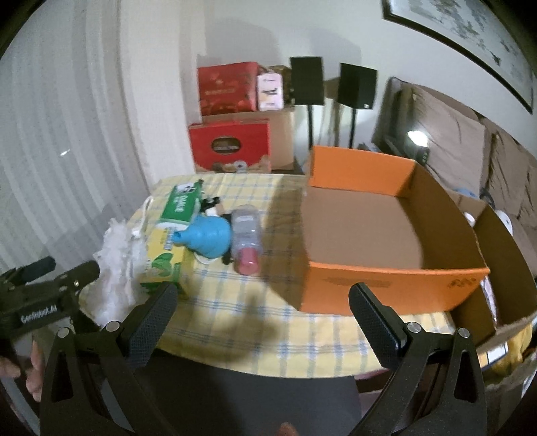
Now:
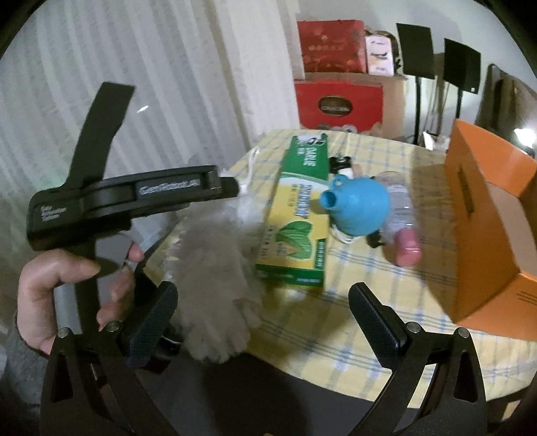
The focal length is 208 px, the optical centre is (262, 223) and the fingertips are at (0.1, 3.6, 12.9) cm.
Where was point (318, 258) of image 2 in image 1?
[175, 274]
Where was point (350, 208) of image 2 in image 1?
[195, 241]
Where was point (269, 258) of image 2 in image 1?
[147, 278]
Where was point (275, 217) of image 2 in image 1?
[151, 252]
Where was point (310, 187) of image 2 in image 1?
[176, 228]
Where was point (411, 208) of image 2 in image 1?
[256, 231]
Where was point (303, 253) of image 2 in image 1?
[166, 272]
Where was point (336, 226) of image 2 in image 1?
[196, 253]
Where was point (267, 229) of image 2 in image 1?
[147, 260]
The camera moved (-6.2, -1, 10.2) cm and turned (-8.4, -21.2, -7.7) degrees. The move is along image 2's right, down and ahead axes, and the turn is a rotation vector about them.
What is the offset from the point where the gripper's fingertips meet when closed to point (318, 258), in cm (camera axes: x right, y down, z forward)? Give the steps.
In image 1: (175, 274)
Lens distortion: too large to triangulate
Depth by eye ~ 15.6 cm
Right of the camera = (x - centre x) * depth / focal length = (318 - 262) * 15.6 / 208 = 4.2 cm
Down from the camera = (y - centre y) * depth / focal length = (258 - 223) * 15.6 / 208 = 2.6 cm
Offset = (right, down, depth) - fingertips = (4.2, 2.6, 15.6) - (0.1, 3.6, 12.9) = (4.1, -1.0, 2.7) cm
Is that point where the fingertips would close? no
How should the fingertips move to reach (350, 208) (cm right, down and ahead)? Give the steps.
In image 1: (195, 241)
Lens distortion: too large to triangulate
Depth by eye ~ 16.5 cm
Right of the camera ~ 7.5 cm
Down from the camera ~ -1.3 cm
Offset = (right, down, depth) - fingertips = (7.5, -1.3, 16.5) - (0.1, 3.6, 12.9) = (7.4, -4.9, 3.6) cm
Is that point where the fingertips would close? no
